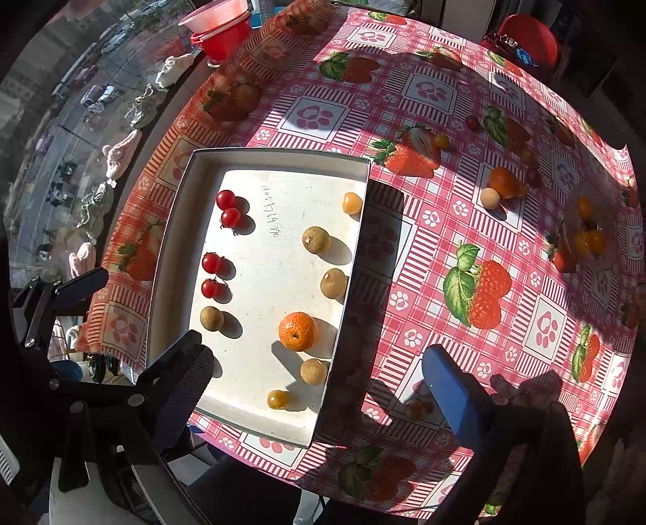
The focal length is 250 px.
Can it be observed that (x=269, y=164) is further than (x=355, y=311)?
Yes

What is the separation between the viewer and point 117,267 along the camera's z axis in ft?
0.805

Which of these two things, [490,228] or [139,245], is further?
[139,245]

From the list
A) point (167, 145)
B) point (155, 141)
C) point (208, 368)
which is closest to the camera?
point (208, 368)

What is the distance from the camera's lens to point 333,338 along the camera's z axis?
23.8cm

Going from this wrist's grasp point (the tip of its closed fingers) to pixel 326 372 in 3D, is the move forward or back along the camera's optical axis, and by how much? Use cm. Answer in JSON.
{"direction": "forward", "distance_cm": 8.8}

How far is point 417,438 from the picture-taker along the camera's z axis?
21.6 centimetres

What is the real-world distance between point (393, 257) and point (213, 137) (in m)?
0.277

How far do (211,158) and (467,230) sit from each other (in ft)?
1.005

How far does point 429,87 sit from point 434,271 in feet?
0.870

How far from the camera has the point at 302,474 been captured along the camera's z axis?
22.4 centimetres

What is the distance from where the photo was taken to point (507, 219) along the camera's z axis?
0.736 ft

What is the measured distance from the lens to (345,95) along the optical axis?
0.267 metres

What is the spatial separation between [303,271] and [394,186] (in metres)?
0.132

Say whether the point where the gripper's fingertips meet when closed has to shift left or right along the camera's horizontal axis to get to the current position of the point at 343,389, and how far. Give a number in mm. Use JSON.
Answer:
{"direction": "right", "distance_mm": 26}

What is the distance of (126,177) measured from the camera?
0.816 metres

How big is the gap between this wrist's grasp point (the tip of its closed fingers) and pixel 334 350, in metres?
0.080

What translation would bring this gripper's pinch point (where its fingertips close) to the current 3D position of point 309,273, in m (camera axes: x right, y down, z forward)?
(-0.009, -0.039, 0.117)

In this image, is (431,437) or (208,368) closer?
(208,368)

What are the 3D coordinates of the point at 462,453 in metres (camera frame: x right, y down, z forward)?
(0.176, 0.213, 0.203)

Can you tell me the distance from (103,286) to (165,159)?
0.620ft

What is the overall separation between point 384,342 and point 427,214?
14.0 centimetres

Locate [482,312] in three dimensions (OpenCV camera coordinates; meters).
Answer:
(0.176, 0.039, 0.221)

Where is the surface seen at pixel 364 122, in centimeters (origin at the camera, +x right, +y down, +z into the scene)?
(5.8, -18.8, 25.9)

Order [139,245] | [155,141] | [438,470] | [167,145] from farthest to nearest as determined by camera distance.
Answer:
1. [155,141]
2. [139,245]
3. [167,145]
4. [438,470]

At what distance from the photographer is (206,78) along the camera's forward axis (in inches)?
38.45

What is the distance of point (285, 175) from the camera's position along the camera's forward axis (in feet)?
0.850
